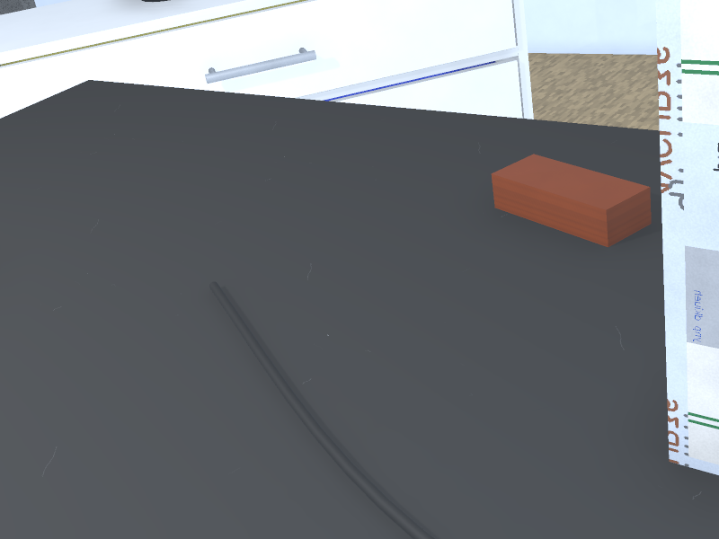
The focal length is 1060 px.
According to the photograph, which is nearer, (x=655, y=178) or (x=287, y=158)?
(x=655, y=178)

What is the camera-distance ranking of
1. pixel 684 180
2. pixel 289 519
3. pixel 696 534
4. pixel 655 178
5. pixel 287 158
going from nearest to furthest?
pixel 684 180 → pixel 696 534 → pixel 289 519 → pixel 655 178 → pixel 287 158

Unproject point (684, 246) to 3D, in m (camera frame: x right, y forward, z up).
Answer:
(0.116, 0.378, 0.008)

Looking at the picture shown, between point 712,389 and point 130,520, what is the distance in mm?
243

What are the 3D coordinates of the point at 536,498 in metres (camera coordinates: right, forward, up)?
(0.070, 0.422, -0.091)

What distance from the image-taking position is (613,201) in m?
0.595

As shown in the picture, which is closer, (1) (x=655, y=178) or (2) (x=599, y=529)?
(2) (x=599, y=529)

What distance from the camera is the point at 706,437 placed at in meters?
0.411

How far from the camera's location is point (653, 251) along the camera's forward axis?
1.922ft

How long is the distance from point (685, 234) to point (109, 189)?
1.735 ft

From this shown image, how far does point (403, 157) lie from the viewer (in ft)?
2.518

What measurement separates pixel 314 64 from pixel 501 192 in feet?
2.217

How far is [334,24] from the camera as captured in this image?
1.272 meters

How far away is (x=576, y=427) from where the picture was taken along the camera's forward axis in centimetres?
45.8

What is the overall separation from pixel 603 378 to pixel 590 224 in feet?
0.457

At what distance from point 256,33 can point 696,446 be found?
942 mm

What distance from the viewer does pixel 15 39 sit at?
1256mm

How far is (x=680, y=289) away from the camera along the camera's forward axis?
387mm

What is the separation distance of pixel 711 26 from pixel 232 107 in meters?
0.646

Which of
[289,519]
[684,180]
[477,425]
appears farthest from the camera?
[477,425]

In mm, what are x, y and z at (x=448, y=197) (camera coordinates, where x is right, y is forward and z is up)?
(58, 693, 47)

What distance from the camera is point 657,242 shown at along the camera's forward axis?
59.4cm
